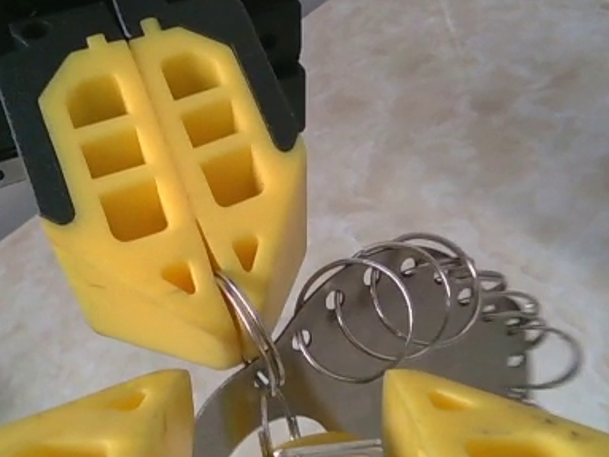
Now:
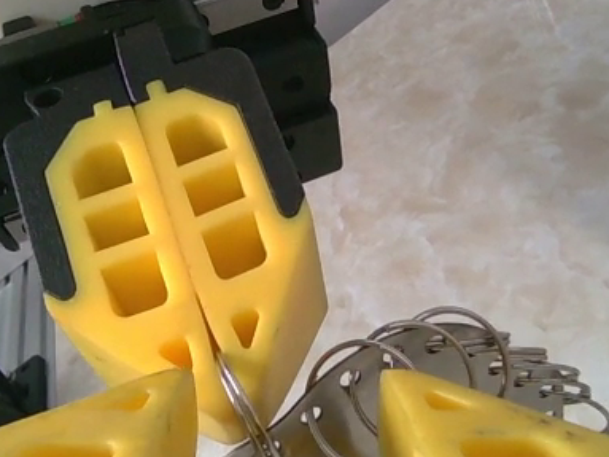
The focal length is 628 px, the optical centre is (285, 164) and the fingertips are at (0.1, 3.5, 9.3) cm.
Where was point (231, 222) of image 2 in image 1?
[228, 154]
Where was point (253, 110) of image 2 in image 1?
[247, 51]
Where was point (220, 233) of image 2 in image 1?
[217, 164]
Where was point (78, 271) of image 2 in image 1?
[76, 197]
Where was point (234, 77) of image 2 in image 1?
[228, 19]
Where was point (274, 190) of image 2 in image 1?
[270, 125]
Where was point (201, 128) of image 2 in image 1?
[195, 65]
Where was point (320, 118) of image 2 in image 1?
[289, 78]
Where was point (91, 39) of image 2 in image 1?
out of view
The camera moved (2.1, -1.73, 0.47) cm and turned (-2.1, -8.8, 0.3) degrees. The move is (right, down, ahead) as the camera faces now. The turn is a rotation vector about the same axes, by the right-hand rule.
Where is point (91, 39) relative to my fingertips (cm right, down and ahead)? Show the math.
Same point in image 1: out of view, so can't triangulate
Depth by eye ≈ 13.9 cm
Right of the camera = (x − centre x) × depth ÷ focal length = (91 − 285) × 13.9 ÷ 628 = -4.3 cm
Down from the camera = (y − centre y) × depth ÷ focal length = (39 − 164) × 13.9 ÷ 628 = -2.8 cm
From the fingertips = (right, down, depth) − fingertips = (-4.3, -2.8, 13.9) − (0.1, 3.5, 9.3) = (-4.4, -6.3, 4.6) cm
Between the fingers? no
